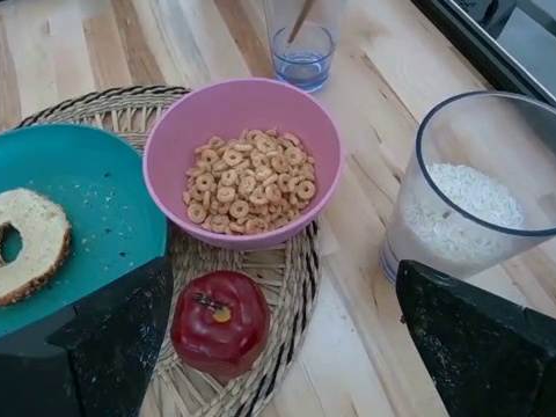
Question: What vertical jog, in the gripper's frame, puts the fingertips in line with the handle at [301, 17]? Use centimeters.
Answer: The gripper should go 10.1 cm up.

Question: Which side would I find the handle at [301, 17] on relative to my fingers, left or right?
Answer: My answer: right.

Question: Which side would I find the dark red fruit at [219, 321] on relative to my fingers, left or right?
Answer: My answer: left.

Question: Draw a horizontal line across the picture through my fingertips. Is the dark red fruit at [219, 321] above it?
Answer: No.

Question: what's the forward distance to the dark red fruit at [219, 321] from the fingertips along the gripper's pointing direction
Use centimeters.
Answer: I'd say 9.5 cm.

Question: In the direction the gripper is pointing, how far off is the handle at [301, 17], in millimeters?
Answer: Roughly 279 mm.

